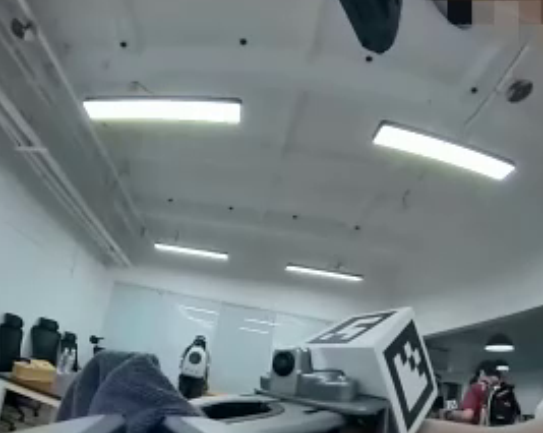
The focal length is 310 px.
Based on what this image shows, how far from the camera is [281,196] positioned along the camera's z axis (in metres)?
4.85

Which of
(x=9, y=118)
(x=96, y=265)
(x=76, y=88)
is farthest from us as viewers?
(x=96, y=265)

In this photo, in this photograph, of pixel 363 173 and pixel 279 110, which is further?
pixel 363 173

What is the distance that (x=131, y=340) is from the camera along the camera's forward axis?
15.950 ft

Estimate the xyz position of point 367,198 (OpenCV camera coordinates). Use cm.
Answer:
(136.2, -27.1, 469.7)

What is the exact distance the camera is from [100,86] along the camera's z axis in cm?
293.4

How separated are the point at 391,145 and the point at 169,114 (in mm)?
1605

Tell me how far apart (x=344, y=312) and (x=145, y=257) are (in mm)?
3989

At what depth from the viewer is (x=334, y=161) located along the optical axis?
404.9cm

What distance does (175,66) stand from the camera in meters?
2.81

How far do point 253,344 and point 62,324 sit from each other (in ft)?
11.05

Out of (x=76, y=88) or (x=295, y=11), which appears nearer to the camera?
(x=295, y=11)

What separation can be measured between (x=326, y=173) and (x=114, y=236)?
366.3 cm

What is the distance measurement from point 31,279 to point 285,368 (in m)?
4.10

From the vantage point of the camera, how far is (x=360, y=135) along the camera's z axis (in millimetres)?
3604

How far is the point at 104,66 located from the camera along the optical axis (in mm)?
2706

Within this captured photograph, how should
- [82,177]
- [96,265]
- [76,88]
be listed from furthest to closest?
[96,265] → [82,177] → [76,88]

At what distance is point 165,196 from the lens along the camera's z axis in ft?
16.56

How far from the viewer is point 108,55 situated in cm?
260.8

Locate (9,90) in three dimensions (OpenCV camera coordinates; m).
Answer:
(-2.365, -1.385, 2.213)

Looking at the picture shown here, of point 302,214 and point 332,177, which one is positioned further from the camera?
point 302,214

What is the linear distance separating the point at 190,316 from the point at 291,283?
202.2cm

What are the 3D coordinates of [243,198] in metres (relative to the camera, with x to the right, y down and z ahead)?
(-0.433, -0.292, 4.970)
